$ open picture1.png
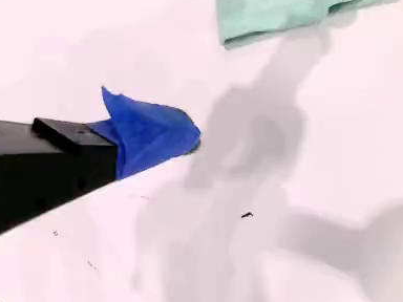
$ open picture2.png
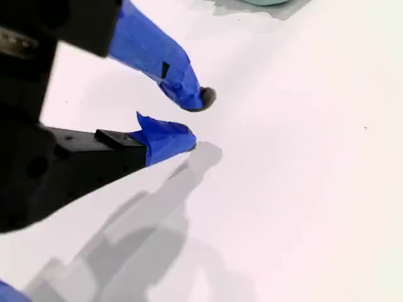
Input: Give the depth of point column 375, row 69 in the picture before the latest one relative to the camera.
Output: 13.0 centimeters
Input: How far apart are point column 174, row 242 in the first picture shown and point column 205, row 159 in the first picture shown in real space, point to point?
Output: 3.8 centimeters
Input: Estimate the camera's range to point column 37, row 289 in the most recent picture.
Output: 14.3 centimeters
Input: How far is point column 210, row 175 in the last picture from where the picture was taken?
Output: 14.2 centimeters
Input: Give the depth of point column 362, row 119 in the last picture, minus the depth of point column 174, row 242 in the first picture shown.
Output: -4.5 centimeters
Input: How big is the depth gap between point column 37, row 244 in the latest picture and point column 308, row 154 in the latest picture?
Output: 2.7 centimeters
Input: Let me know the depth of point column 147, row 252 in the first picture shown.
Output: 18.1 centimeters
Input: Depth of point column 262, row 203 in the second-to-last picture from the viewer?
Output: 15.3 centimeters
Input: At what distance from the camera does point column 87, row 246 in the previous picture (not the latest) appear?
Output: 19.9 centimeters
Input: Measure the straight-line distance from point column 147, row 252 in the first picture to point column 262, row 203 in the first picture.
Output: 5.9 centimeters
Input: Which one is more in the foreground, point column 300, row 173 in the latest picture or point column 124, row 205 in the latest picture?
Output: point column 300, row 173 in the latest picture
